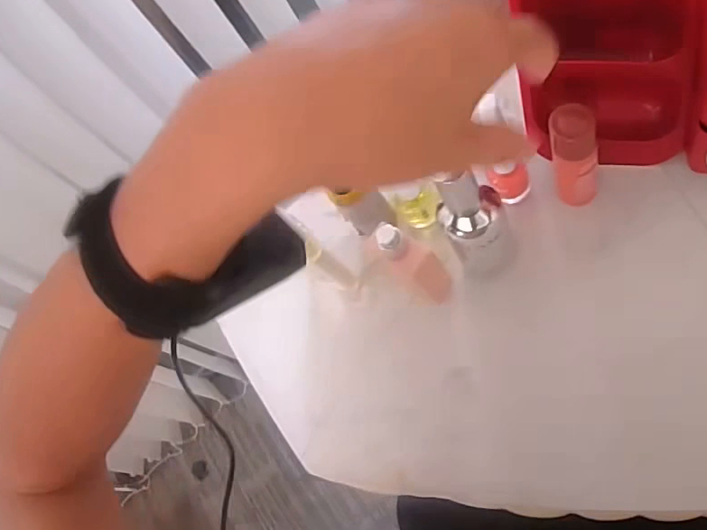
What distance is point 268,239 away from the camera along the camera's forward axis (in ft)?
0.776

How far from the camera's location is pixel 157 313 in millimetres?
203

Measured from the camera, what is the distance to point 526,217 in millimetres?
412

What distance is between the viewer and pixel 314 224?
450 mm

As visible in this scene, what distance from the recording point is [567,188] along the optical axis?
0.379 m

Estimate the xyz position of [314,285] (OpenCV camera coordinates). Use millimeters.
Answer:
(-33, 17, 461)

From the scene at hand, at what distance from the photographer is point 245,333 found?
474 millimetres

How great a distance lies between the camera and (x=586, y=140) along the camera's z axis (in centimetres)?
32.8

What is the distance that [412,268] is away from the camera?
14.59 inches

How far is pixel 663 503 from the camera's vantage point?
329 millimetres
